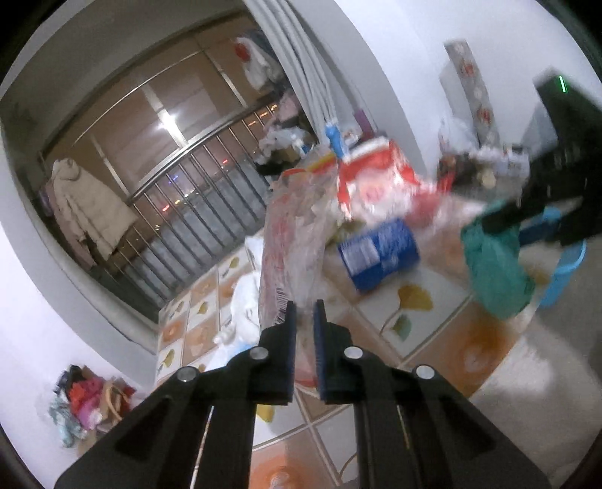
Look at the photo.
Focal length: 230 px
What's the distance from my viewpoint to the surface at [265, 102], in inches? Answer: Roughly 80.8 in.
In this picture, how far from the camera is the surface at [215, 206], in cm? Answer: Close to 225.8 cm.
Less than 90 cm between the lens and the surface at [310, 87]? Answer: No.
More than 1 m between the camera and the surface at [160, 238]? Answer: Yes.
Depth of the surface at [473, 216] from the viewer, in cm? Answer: Depth: 24.6 cm.
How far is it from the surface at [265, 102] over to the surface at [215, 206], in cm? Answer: Estimated: 122.6 cm.
